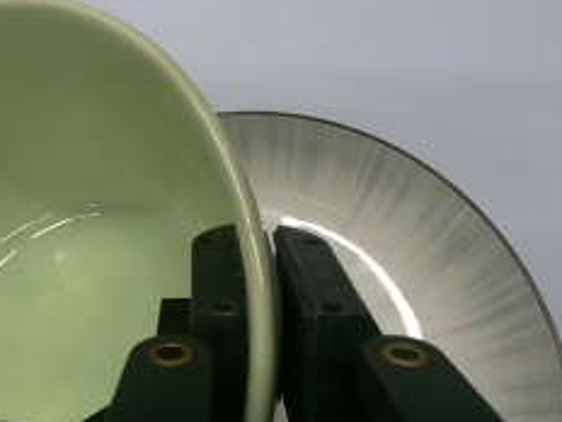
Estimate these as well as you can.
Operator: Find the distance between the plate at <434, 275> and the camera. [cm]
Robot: 16.9 cm
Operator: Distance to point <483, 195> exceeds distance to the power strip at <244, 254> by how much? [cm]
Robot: no power strip in view
